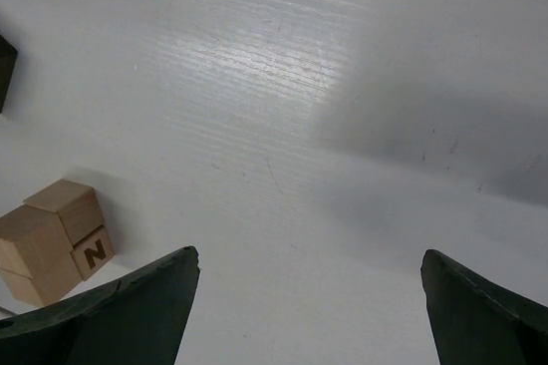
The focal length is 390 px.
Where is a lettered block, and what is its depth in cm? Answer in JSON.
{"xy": [94, 250], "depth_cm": 27.9}
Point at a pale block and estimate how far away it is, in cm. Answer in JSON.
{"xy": [70, 199], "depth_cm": 25.1}
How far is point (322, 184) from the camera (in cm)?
19.9
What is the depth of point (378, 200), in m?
0.19
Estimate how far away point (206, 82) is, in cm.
18.8
